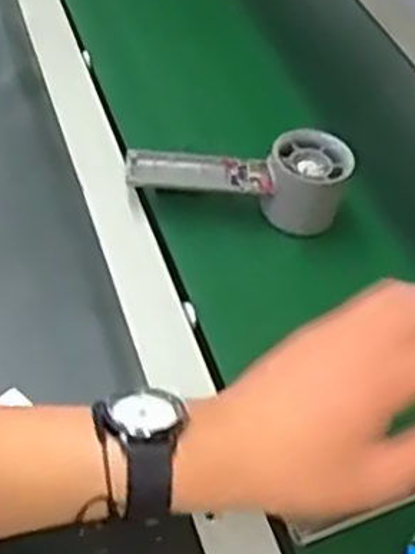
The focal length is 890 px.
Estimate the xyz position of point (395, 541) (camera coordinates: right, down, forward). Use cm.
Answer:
(9.9, 13.9, 49.5)

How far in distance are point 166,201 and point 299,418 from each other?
0.856ft

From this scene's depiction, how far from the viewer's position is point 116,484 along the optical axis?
416mm

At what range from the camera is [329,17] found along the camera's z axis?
1.714m

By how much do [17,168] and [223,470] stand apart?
323 mm

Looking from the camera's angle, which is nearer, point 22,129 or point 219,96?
point 22,129

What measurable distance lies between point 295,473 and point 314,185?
0.257 metres

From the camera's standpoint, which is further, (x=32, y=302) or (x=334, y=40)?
(x=334, y=40)

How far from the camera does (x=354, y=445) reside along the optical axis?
428mm

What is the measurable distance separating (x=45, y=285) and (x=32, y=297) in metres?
0.012

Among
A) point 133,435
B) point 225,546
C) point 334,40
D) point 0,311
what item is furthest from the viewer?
point 334,40

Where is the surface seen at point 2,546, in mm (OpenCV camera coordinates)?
(-102, 132, 445)

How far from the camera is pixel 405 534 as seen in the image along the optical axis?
0.494 metres

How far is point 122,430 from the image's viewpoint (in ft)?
1.372

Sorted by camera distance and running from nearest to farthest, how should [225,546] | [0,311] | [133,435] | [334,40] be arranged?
[133,435] < [225,546] < [0,311] < [334,40]

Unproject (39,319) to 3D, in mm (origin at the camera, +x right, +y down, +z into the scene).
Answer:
(-120, 31, 632)

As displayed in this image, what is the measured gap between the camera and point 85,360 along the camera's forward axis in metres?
0.630

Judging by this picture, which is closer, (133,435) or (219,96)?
(133,435)

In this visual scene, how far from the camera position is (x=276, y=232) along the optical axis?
65.2cm

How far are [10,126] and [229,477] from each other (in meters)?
0.369

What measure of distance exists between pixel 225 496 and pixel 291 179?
26.8 cm

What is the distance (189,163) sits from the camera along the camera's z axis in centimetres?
65.1

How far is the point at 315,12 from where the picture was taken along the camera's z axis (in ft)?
5.599
